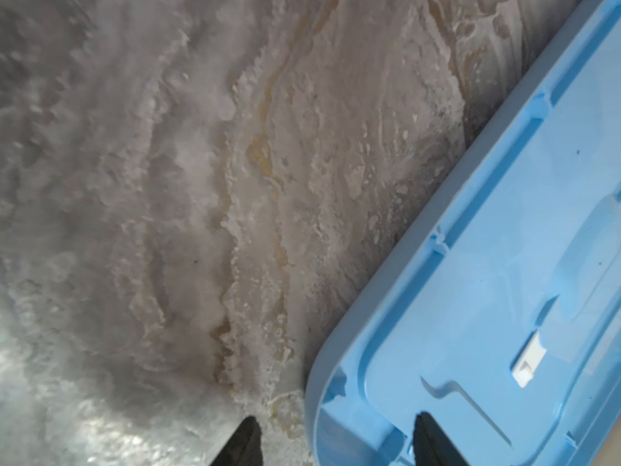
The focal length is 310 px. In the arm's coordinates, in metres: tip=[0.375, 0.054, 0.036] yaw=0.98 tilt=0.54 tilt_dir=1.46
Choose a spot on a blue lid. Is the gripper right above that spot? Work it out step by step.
Blue lid: pixel (504, 326)
Spot straight below the gripper: (315, 407)
Offset right in the picture ≈ 0.108 m
Offset up in the picture ≈ 0.003 m
Picture right, in the arm's axes = (cos(yaw), sin(yaw)) = (cos(0.98), sin(0.98)) = (0.557, 0.830)
Picture up, in the arm's axes = (-sin(yaw), cos(yaw)) = (-0.830, 0.557)
Move = offset right × picture right + offset up × picture up = 0.108 × (0.557, 0.830) + 0.003 × (-0.830, 0.557) = (0.058, 0.091) m
Target = tip + move = (0.375, 0.054) + (0.058, 0.091) = (0.433, 0.145) m
Length of the move = √(0.058² + 0.091²) = 0.108 m
Lined up (within 0.02 m)? 0.108 ≥ 0.02, so no
